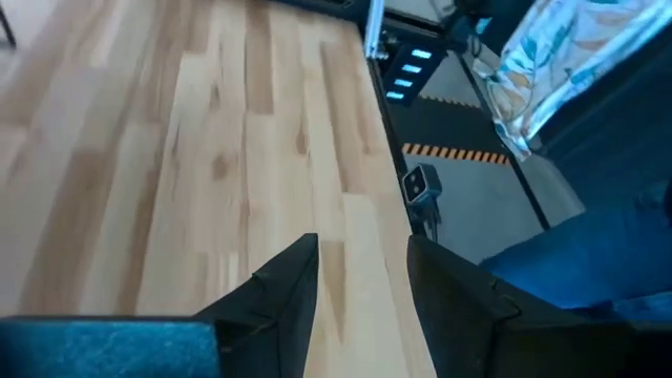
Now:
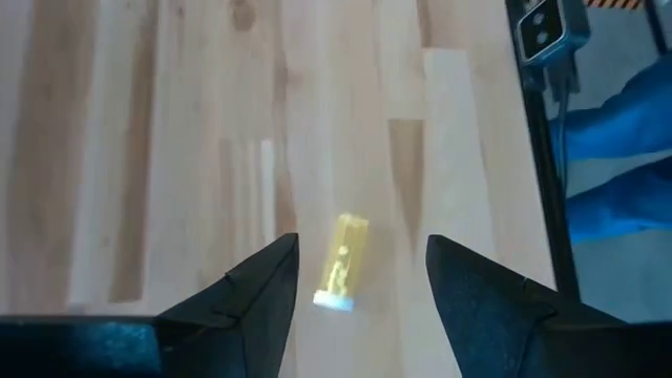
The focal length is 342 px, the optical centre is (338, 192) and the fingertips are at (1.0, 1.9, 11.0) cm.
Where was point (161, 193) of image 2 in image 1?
[150, 295]
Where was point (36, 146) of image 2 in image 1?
[53, 260]
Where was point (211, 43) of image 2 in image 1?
[197, 190]
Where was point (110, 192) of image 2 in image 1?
[109, 295]
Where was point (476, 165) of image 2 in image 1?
[382, 273]
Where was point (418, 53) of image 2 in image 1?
[339, 196]
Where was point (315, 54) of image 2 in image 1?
[269, 196]
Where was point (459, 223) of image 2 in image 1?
[372, 316]
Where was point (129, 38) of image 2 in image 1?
[138, 183]
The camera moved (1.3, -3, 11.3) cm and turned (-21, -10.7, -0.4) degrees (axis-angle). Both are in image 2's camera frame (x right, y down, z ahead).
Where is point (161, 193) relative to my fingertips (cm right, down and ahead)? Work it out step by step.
Match in image 1: (150, 295)
Lens distortion: small
Corrected for the turn = (150, 295) rotated by (21, 10.7, 0.4) degrees = (232, 163)
Disparity in x = 232 - 161 = 71 px
Pixels from centre = 232 - 338 = -106 px
Depth = (focal length · move right - pixels from centre · move ahead) / disparity = (342 · 1.3 - (-106) · 11.3) / 71 = (444.6 - (-1197.8)) / 71 = 1642.4 / 71 = 23.1 cm
Right of the camera = (x - centre x) · depth / focal length = (161 - 338) · 23.1 / 342 = -12.0 cm
Down from the camera = (y - centre y) · depth / focal length = (193 - 192) · 23.1 / 342 = 0.1 cm
From the fingertips = (right, down, depth) - fingertips = (-12.0, 0.1, 23.1) - (1.0, 1.9, 11.0) = (-13.0, -1.8, 12.1) cm
Between the fingers? no
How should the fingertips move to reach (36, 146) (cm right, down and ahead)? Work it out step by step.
Match in image 1: (53, 260)
Lens distortion: small
Corrected for the turn = (53, 260) rotated by (21, 10.7, 0.4) degrees = (148, 131)
Disparity in x = 148 - 36 = 112 px
Pixels from centre = 148 - 338 = -190 px
Depth = (focal length · move right - pixels from centre · move ahead) / disparity = (342 · 1.3 - (-190) · 11.3) / 112 = (444.6 - (-2147)) / 112 = 2591.6 / 112 = 23.1 cm
Right of the camera ≈ -20.7 cm
Down from the camera ≈ -3.1 cm
From the fingertips = (right, down, depth) - fingertips = (-20.7, -3.1, 23.1) - (1.0, 1.9, 11.0) = (-21.7, -5.0, 12.1) cm
Between the fingers? no
